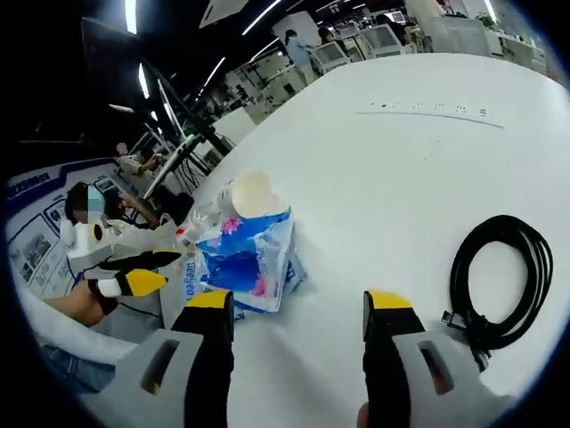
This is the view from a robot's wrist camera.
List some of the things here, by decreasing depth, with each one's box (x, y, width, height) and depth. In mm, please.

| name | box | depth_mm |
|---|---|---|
| white office chair | [312, 41, 39, 33] | 2052 |
| white paper cup | [217, 170, 58, 48] | 263 |

